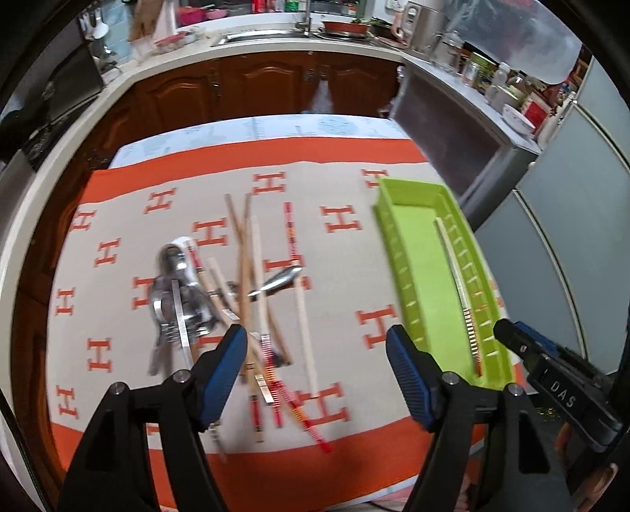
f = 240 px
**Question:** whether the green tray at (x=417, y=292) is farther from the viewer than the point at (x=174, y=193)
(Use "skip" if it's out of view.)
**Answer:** no

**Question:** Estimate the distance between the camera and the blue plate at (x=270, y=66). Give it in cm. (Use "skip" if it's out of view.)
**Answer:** skip

